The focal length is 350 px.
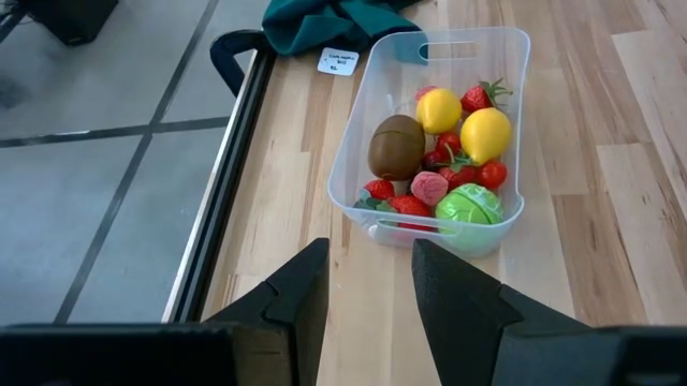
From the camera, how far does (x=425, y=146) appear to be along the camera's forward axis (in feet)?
1.050

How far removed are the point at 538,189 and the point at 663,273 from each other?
0.103 metres

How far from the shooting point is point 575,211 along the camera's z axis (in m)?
0.286

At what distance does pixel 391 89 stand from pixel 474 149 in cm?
15.2

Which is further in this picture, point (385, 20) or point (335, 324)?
point (385, 20)

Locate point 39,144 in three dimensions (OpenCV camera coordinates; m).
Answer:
(-1.986, -0.342, 2.226)

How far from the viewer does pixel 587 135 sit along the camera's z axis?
0.316 metres

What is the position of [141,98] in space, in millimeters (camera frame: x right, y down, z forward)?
(-1290, -624, 2173)

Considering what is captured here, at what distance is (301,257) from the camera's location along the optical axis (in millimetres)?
89

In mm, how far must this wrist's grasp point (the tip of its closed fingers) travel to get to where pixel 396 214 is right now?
162

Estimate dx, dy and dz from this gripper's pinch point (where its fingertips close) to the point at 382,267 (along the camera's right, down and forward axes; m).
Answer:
(0.022, 0.043, 0.198)

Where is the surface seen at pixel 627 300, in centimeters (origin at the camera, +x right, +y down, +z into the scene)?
(20.2, 7.4, 24.6)

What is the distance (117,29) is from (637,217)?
11.402ft

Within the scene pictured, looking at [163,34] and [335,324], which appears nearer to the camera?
[335,324]

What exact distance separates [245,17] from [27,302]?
78.35 inches

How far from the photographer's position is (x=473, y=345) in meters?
0.069

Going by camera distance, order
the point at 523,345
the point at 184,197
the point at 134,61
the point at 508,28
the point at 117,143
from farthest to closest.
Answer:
the point at 134,61, the point at 117,143, the point at 184,197, the point at 508,28, the point at 523,345

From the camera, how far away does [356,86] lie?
430mm

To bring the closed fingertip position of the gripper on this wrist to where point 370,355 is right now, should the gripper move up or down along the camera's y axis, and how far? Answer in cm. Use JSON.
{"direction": "down", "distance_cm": 10.7}

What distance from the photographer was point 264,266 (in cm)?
33.9

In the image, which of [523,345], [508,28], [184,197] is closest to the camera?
[523,345]

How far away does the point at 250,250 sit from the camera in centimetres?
35.2

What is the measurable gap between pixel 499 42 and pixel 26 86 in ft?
11.626

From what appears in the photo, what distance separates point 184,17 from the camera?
2.539 m

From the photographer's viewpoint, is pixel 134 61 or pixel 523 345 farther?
pixel 134 61

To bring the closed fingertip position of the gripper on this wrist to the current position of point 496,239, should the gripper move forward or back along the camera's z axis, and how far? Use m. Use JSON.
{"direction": "forward", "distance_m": 0.157}

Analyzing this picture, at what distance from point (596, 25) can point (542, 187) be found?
22.0 cm
